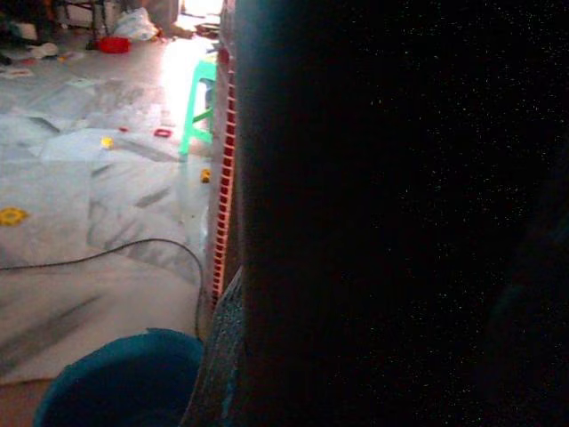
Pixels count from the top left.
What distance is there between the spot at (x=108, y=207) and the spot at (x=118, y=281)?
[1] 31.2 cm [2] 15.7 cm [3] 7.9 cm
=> [1]
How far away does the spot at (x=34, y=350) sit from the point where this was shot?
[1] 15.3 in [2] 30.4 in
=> [2]
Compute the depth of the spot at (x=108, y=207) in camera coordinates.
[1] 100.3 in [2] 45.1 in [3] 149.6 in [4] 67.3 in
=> [2]
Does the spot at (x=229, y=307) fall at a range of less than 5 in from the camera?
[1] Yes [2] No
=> [1]
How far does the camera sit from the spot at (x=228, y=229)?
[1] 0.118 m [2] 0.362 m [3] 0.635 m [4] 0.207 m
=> [3]
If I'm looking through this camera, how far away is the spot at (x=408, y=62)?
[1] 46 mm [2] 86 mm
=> [1]
